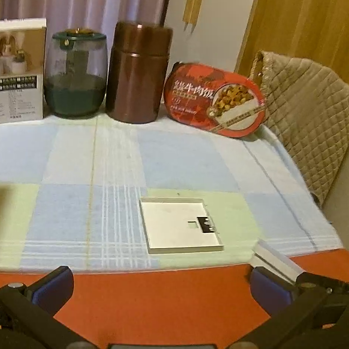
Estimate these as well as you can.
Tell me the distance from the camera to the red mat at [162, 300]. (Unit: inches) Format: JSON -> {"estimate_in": 10.1}
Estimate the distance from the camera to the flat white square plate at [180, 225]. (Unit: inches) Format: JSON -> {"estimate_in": 13.3}
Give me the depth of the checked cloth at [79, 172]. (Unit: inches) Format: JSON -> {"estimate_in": 14.9}
